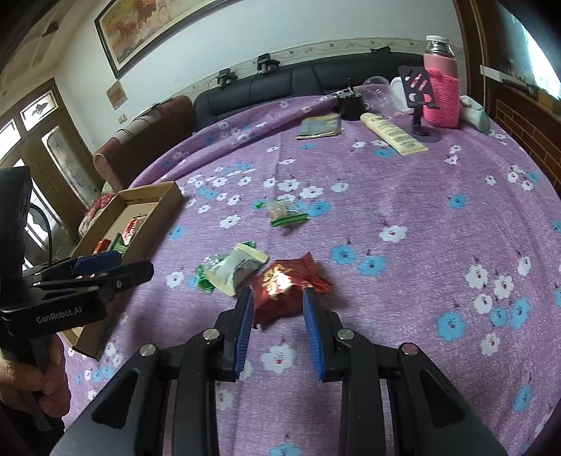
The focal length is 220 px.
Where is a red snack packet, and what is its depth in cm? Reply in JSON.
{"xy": [277, 288], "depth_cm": 14.6}
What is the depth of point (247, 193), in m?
0.290
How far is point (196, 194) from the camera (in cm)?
33.8
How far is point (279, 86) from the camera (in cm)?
114.2
